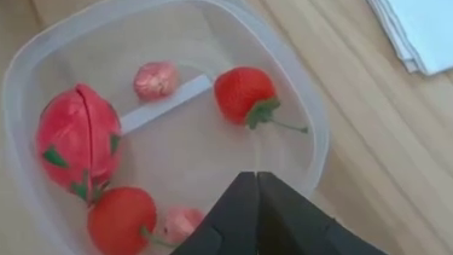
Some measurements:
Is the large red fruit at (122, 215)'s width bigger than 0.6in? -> yes
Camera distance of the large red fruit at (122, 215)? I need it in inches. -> 8.2in
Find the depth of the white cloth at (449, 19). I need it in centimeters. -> 31.4cm
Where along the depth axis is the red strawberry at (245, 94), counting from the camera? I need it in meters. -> 0.243m
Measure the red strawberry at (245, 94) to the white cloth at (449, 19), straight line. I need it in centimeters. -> 19.5cm
